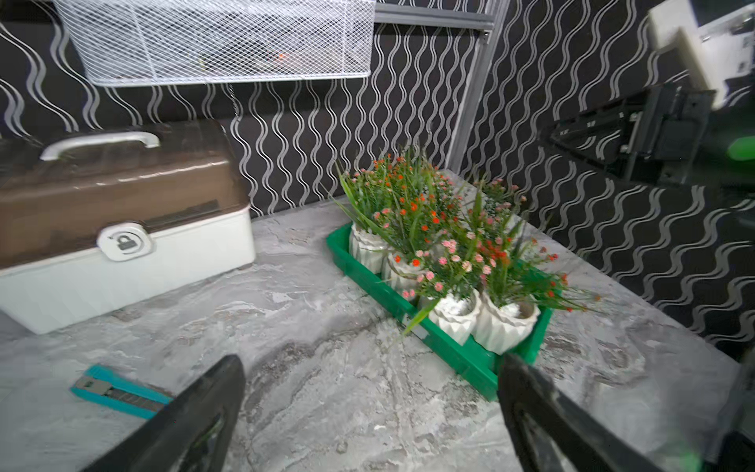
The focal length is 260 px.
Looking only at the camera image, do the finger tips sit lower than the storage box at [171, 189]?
yes
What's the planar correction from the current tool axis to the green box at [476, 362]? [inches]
5.5 inches to the right, then 9.0 inches down
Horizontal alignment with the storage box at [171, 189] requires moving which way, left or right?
left
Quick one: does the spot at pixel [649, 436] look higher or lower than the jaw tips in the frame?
lower
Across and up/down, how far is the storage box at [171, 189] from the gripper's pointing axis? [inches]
11.3 inches to the left, then 1.7 inches down
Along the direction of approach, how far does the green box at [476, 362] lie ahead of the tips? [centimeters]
17.4 centimeters
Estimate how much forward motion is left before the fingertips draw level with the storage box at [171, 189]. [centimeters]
29.8 centimeters
